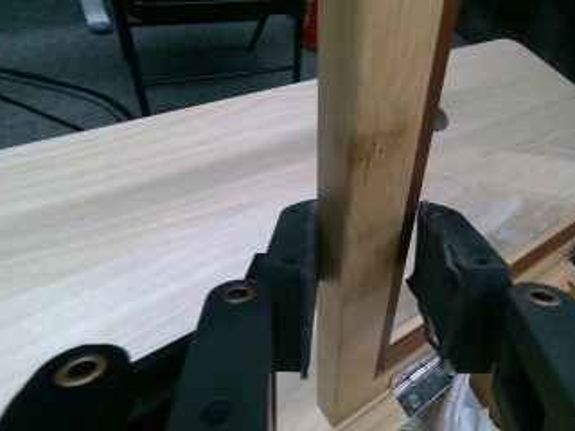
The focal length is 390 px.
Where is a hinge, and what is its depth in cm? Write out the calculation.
Pixel: (421, 381)
Edge pixels: (408, 365), (432, 399)
Span in the image = sqrt((432 - 408)^2 + (399 - 365)^2) = 42 px
Actual span: about 1.8 cm
Distance from the camera = focal length * actual span / span in the image = 390 * 1.8 / 42 = 16.7 cm
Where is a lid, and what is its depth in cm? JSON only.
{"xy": [541, 164], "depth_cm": 38.9}
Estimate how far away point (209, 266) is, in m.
0.25
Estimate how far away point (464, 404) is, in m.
0.16
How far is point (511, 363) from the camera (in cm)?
7.1
